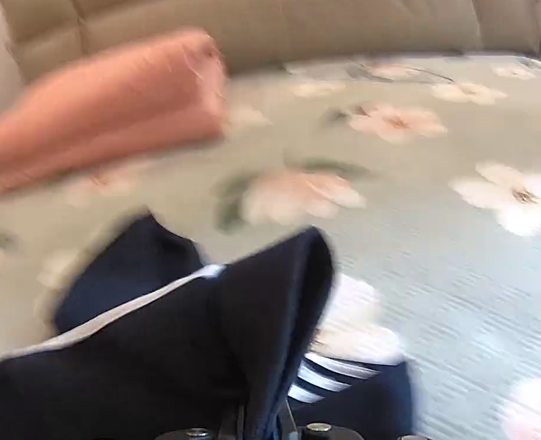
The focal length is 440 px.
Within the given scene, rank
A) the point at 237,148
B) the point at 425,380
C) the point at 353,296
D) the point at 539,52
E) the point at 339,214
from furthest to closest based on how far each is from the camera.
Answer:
the point at 539,52
the point at 237,148
the point at 339,214
the point at 353,296
the point at 425,380

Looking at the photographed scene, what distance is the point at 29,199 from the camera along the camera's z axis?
770 millimetres

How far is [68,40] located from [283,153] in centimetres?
103.4

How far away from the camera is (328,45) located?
1338 mm

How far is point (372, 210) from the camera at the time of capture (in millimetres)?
523

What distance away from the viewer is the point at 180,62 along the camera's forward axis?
84.6 cm

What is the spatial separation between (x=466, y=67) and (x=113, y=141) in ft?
2.96

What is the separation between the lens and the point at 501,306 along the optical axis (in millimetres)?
360

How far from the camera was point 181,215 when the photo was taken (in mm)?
586

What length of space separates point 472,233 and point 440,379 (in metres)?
0.21

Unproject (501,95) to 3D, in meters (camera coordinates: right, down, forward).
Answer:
(0.501, -0.296, 0.846)

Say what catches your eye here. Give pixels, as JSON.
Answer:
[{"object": "navy garment", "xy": [144, 365]}]

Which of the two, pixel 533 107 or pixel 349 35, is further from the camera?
pixel 349 35

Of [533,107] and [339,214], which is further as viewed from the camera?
[533,107]

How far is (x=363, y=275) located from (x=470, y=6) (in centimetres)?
131.6

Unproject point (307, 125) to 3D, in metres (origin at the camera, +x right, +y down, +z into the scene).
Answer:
(0.068, -0.176, 0.795)

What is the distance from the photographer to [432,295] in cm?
38.8

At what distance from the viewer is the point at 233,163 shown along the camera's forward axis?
697mm
